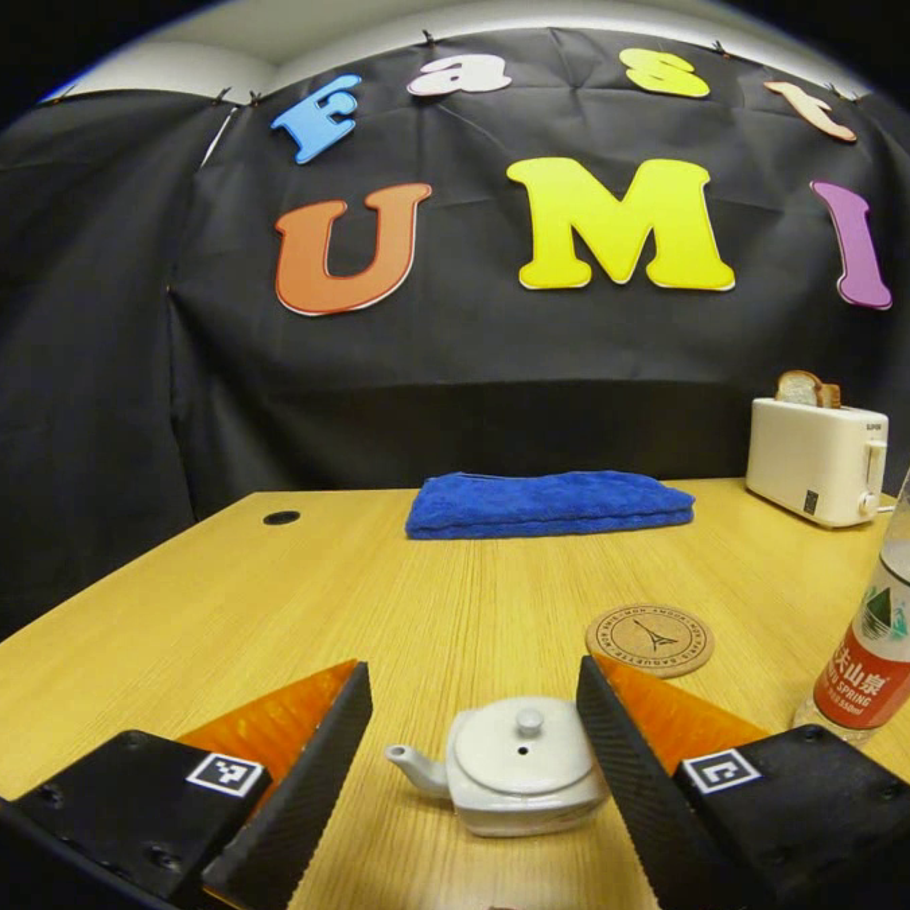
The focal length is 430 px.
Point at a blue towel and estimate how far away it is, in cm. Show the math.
Position in the image: (467, 506)
Endpoints: (412, 507), (693, 501)
Size in pixels = √((693 - 412)² + (507 - 501)²) = 281 px
Actual size ≈ 33.1 cm
Depth = focal length × actual size / size in pixels = 430 × 33.1 / 281 = 50.7 cm
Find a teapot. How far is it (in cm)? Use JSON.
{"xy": [516, 778], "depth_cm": 10.6}
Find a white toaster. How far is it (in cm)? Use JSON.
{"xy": [815, 452], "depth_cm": 40.4}
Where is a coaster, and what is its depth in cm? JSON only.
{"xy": [653, 637], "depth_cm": 26.1}
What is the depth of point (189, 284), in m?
0.627
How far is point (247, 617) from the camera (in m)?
0.302
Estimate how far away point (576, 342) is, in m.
0.581
